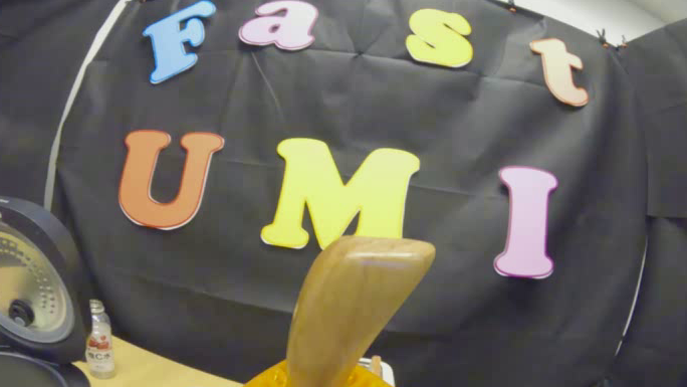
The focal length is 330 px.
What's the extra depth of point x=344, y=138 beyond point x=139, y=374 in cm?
31.8 cm
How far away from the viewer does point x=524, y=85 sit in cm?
81.5 cm
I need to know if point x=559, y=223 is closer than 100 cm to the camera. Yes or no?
yes
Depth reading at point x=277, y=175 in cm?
79.2 cm
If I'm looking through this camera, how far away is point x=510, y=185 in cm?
74.0 cm
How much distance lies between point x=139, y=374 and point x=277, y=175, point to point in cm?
64.1 cm
